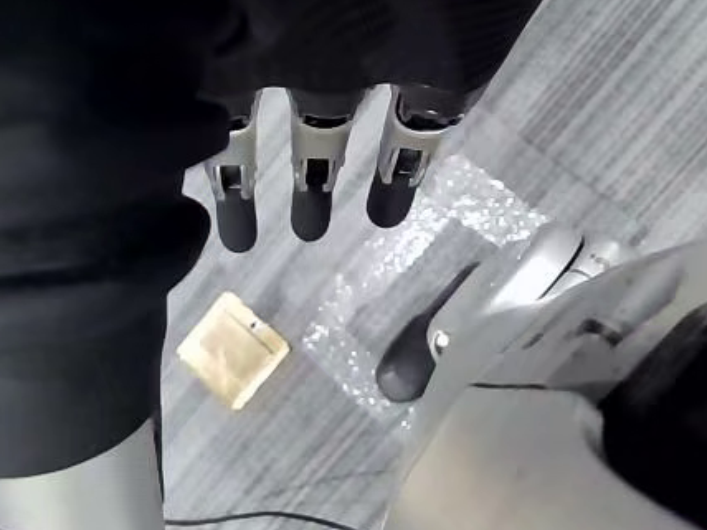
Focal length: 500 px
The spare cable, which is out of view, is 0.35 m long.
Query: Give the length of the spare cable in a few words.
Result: 0.35 m
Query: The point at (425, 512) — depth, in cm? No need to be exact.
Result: 14cm, roughly.
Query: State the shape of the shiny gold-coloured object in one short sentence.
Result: It is roughly square.
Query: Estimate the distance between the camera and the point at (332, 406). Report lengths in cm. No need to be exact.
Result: Somewhere near 61cm.
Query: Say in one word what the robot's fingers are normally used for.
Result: Gripping
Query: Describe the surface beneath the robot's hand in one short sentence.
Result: It is a grey surface with a streaky, wood-like pattern.
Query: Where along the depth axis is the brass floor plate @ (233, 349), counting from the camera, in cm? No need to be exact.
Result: That's 63cm.
